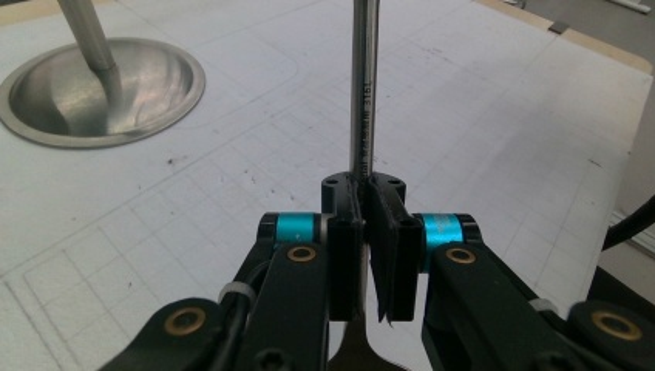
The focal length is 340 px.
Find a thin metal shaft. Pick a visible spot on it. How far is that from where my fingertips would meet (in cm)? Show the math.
Where the fingertips would meet: pixel (356, 207), depth ≈ 11.4 cm
Thin metal shaft: pixel (95, 44), depth ≈ 24.6 cm
Forward = object depth - fingertip depth = 24.6 - 11.4 = 13.2 cm
Right of the fingertips ≈ -18.2 cm
Down from the fingertips ≈ -11.2 cm
Total distance = sqrt(forward^2 + right^2 + down^2) = sqrt(13.2^2 + (-18.2)^2 + (-11.2)^2) = 25.1 cm
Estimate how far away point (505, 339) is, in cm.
4.9
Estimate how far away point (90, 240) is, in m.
0.193
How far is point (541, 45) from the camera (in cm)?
43.3
